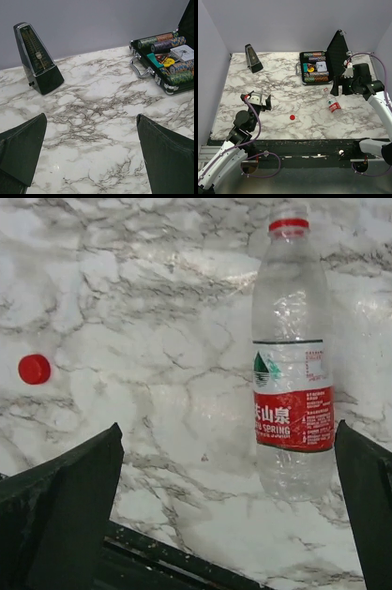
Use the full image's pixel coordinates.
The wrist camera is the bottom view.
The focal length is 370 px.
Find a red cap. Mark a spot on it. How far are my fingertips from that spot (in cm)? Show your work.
Where the fingertips would meet: at (228, 435), depth: about 14.9 cm
Red cap: at (34, 368), depth: about 37.9 cm
Forward = object depth - fingertip depth = 37.9 - 14.9 = 23.0 cm
Right of the fingertips: about -21.1 cm
Down from the fingertips: about -3.9 cm
Distance = sqrt(forward^2 + right^2 + down^2) = sqrt(23.0^2 + (-21.1)^2 + (-3.9)^2) = 31.5 cm
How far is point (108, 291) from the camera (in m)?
0.359
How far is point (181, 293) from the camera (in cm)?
34.3
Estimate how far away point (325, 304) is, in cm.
27.7
